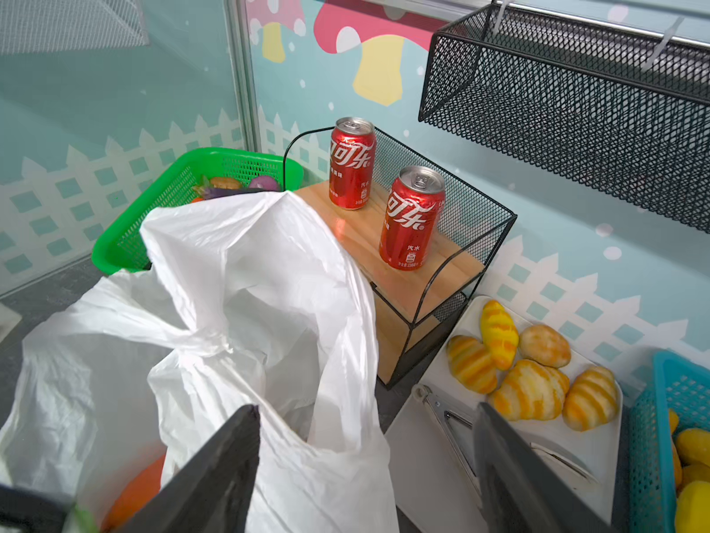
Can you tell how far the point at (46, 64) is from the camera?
It's roughly 46.8 centimeters from the lens.

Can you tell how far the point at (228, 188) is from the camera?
It's roughly 65.2 centimeters from the lens.

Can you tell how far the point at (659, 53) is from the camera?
It's roughly 28.2 centimeters from the lens.

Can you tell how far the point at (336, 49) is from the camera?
It's roughly 54.2 centimeters from the lens.

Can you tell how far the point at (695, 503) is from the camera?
It's roughly 28.1 centimeters from the lens.

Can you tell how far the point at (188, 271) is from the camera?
It's roughly 19.0 centimeters from the lens.

